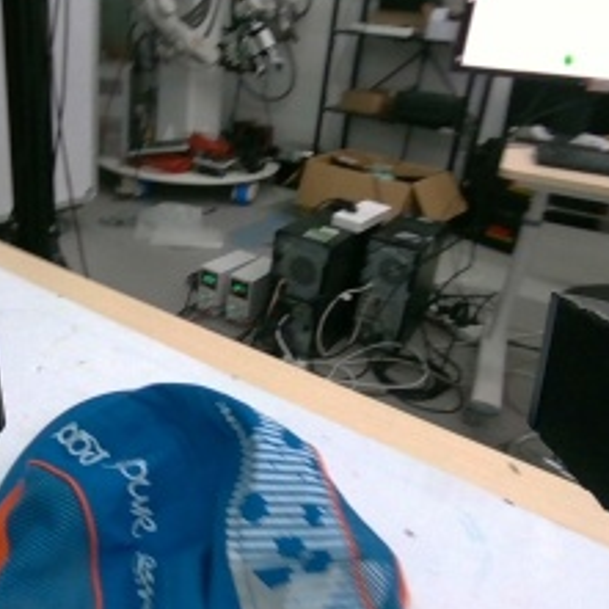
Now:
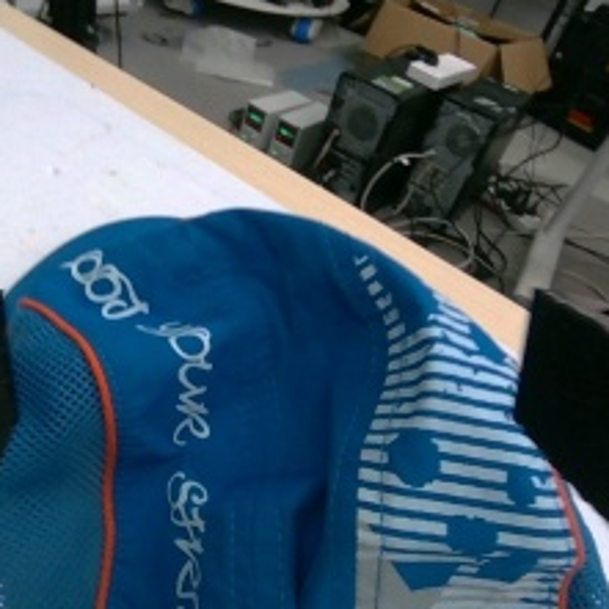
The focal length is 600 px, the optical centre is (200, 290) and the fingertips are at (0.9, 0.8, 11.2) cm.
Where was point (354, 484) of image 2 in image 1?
[224, 529]
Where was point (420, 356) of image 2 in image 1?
[251, 452]
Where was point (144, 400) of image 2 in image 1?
[110, 508]
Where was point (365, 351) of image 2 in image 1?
[232, 456]
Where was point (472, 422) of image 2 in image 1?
[281, 483]
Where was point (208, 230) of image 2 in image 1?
[139, 400]
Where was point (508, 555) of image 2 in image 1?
[314, 555]
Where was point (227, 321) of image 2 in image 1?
[156, 453]
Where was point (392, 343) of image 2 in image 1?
[241, 447]
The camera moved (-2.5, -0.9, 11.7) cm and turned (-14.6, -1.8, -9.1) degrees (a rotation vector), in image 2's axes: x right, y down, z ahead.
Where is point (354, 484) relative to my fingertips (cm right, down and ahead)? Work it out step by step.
Same point in image 1: (224, 529)
Lens distortion: small
With the camera's turn undone = (224, 529) rotated by (14.6, 1.8, 9.1) degrees = (217, 368)
Shift in x = 217 − 354 = -137 px
Pixels from centre = 217 − 200 = 17 px
Depth = (focal length × move right − pixels from centre × move ahead) / shift = (600 × (-2.5) − 17 × 11.7) / (-137) = (-1500 − 198.9) / (-137) = -1698.9 / (-137) = 12.4 cm
Right of the camera = (x − centre x) × depth / focal length = (354 − 200) × 12.4 / 600 = 3.2 cm
Down from the camera = (y − centre y) × depth / focal length = (484 − 290) × 12.4 / 600 = 4.0 cm
From the fingertips = (right, down, depth) − fingertips = (3.2, 4.0, 12.4) − (0.9, 0.8, 11.2) = (2.3, 3.2, 1.2) cm
Is that point where the fingertips would close? no
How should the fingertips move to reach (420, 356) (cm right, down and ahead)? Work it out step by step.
Same point in image 1: (251, 452)
Lens distortion: small
With the camera's turn undone = (251, 452) rotated by (14.6, 1.8, 9.1) degrees = (254, 303)
Shift in x = 254 − 420 = -166 px
Pixels from centre = 254 − 200 = 54 px
Depth = (focal length × move right − pixels from centre × move ahead) / shift = (600 × (-2.5) − 54 × 11.7) / (-166) = (-1500 − 631.8) / (-166) = -2131.8 / (-166) = 12.8 cm
Right of the camera = (x − centre x) × depth / focal length = (420 − 200) × 12.8 / 600 = 4.7 cm
Down from the camera = (y − centre y) × depth / focal length = (356 − 290) × 12.8 / 600 = 1.4 cm
From the fingertips = (right, down, depth) − fingertips = (4.7, 1.4, 12.8) − (0.9, 0.8, 11.2) = (3.8, 0.6, 1.6) cm
Is that point where the fingertips would close? maybe
